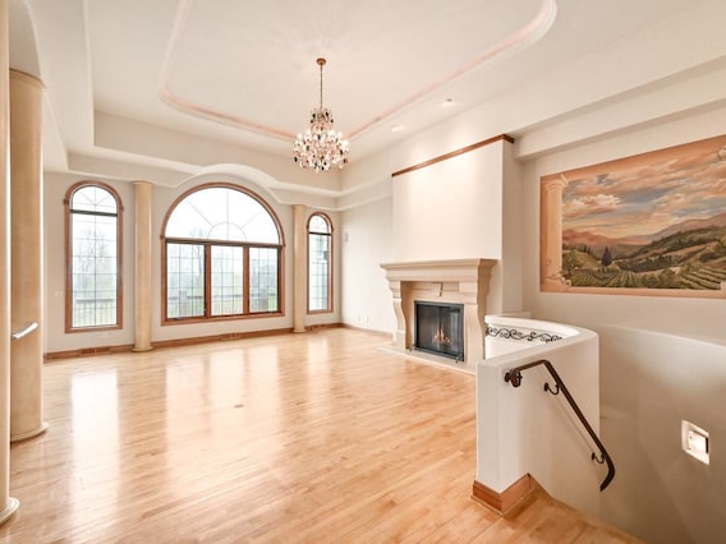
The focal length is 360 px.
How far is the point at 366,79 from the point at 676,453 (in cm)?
602

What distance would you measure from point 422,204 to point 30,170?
5526mm

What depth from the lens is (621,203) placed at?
15.4ft

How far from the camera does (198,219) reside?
26.3 feet

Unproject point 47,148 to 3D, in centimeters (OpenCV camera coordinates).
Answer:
(-478, -187, 539)

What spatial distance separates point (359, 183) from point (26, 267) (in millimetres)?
6364

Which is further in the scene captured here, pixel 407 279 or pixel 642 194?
pixel 407 279

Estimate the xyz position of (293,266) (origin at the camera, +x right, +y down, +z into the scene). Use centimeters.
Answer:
(-182, -15, 927)

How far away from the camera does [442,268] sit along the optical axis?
6068mm

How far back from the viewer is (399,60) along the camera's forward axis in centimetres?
461

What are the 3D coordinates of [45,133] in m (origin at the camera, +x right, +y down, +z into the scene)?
(-4.40, -1.92, 4.92)

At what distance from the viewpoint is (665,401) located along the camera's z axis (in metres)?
4.10

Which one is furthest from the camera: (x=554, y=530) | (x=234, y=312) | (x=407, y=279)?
(x=234, y=312)

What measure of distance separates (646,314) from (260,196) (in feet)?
25.7

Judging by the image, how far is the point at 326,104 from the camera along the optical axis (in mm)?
5846

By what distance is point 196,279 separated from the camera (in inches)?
315

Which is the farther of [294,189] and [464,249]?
[294,189]

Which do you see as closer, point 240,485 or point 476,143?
point 240,485

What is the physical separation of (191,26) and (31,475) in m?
4.50

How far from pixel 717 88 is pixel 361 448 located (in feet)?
16.9

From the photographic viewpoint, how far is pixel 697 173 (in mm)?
4082

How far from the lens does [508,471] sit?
2.35m

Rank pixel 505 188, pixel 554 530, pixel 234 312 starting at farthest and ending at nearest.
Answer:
pixel 234 312
pixel 505 188
pixel 554 530
